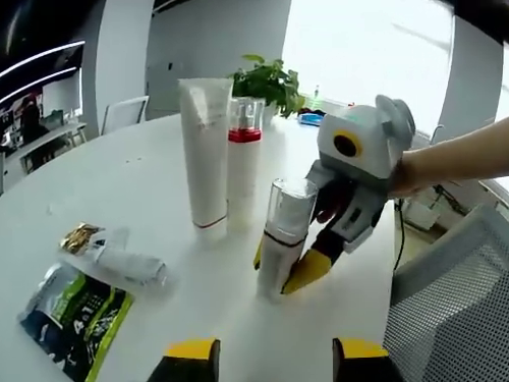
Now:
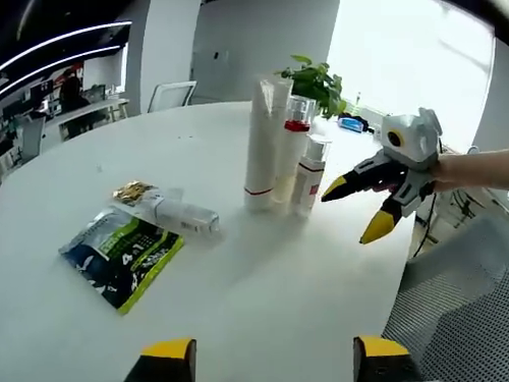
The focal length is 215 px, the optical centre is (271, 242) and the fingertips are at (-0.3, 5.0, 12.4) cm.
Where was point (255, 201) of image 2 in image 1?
[206, 234]
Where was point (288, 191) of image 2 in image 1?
[243, 214]
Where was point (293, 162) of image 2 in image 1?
[245, 179]
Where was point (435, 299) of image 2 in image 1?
[431, 309]
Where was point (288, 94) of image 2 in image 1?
[229, 99]
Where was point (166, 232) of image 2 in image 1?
[113, 289]
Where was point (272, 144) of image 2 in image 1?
[216, 163]
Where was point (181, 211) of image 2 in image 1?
[123, 262]
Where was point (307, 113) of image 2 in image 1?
[256, 117]
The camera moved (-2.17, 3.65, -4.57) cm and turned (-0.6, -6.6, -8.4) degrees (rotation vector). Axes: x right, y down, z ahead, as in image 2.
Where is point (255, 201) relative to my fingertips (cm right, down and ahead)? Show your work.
Match in image 1: (206, 234)
Lens distortion: small
Corrected for the turn = (206, 234) rotated by (0.6, 6.6, 8.4) degrees = (234, 225)
Disparity in y = 225 - 201 = 24 px
Pixels from centre = 225 - 242 = -17 px
Depth = (focal length * move down - pixels from centre * move ahead) / disparity = (215 * 3.65 - (-17) * (-4.57)) / 24 = (784.75 - 77.69) / 24 = 707.06 / 24 = 29.5 cm
Right of the camera: about -2.3 cm
Down from the camera: about -5.8 cm
Offset = (right, down, depth) - fingertips = (-2.3, -5.8, 29.5) - (-0.3, 5.0, 12.4) = (-2.0, -10.8, 17.1) cm
Between the fingers? no
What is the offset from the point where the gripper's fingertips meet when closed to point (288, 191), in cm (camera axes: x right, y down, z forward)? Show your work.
Match in image 1: (243, 214)
Lens distortion: too large to triangulate
Depth: about 32.5 cm
Right of the camera: about 2.7 cm
Down from the camera: about -8.0 cm
Offset = (right, down, depth) - fingertips = (2.7, -8.0, 32.5) - (-0.3, 5.0, 12.4) = (3.0, -13.0, 20.1) cm
Between the fingers? no
